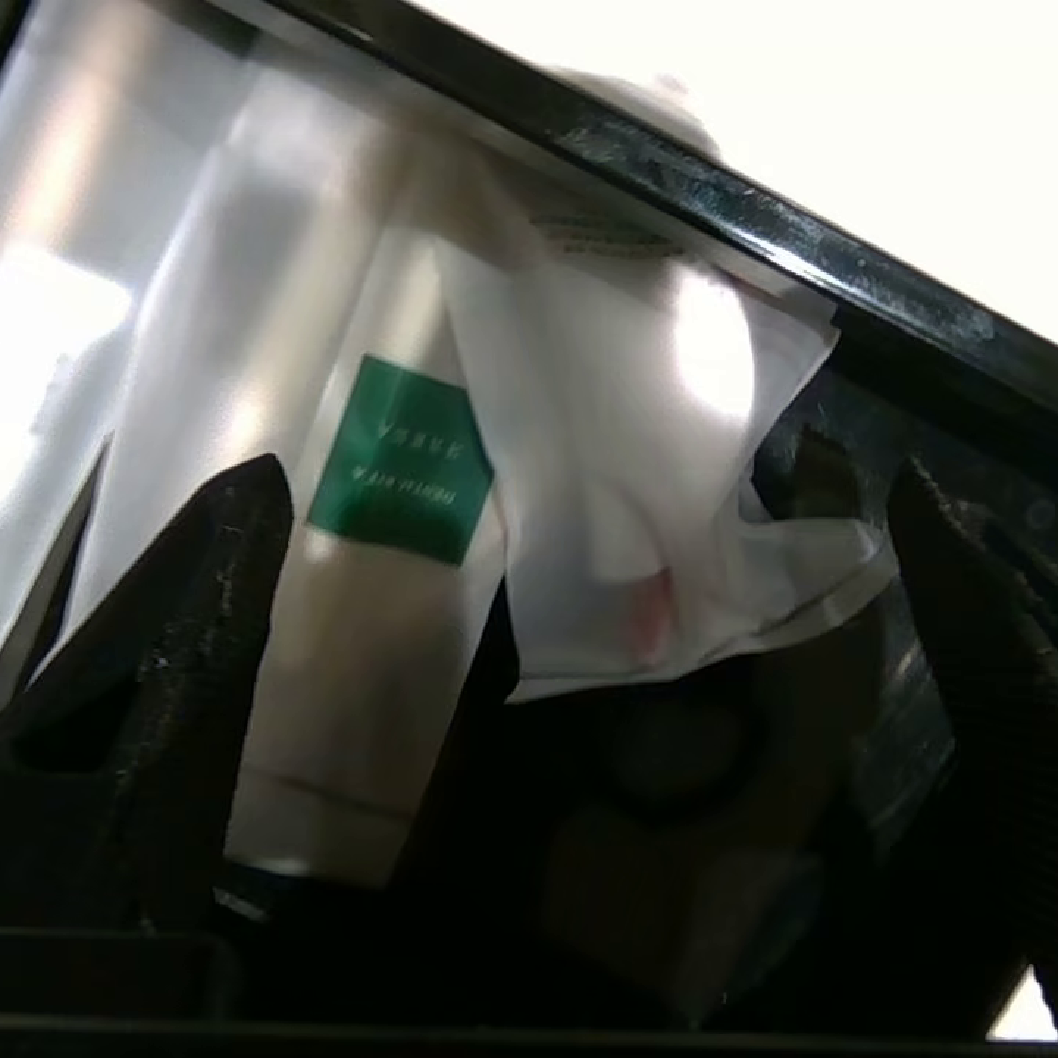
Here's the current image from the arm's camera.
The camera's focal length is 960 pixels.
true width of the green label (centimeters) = 2.5
